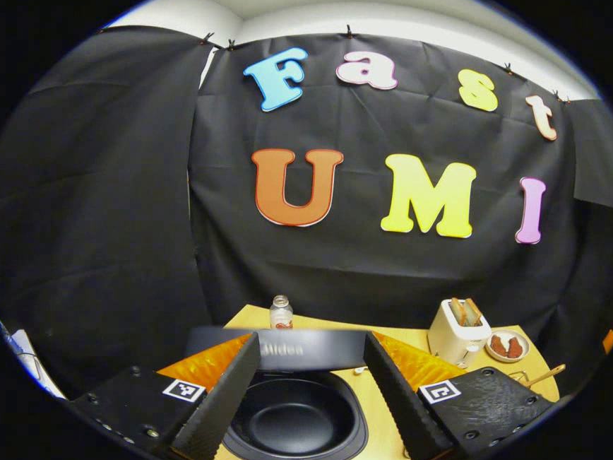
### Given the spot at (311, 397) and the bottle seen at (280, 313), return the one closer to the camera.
The nearer to the camera, of the spot at (311, 397) and the bottle seen at (280, 313), is the spot at (311, 397).

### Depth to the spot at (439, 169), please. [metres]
The depth of the spot at (439, 169) is 0.651 m.

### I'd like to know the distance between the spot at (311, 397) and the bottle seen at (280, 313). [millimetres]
Going straight from the spot at (311, 397) to the bottle seen at (280, 313) covers 255 mm.

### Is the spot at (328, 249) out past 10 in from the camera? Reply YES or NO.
YES

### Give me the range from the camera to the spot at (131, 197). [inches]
The spot at (131, 197) sits 22.8 in from the camera.

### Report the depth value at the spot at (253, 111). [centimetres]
The z-distance from the camera to the spot at (253, 111) is 76.5 cm.

